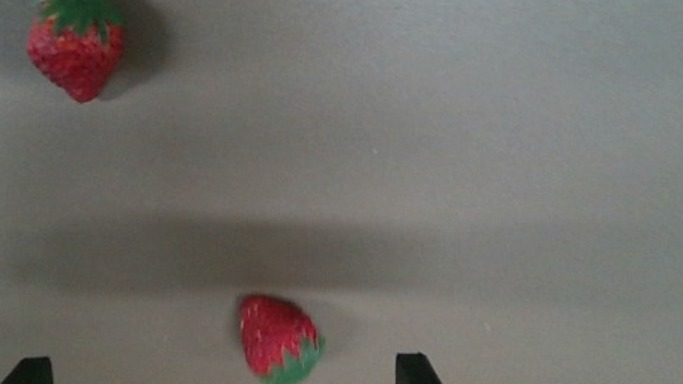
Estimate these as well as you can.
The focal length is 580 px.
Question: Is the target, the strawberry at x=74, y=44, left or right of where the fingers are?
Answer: left

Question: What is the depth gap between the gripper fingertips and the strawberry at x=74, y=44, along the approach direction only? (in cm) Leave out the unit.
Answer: 3.9

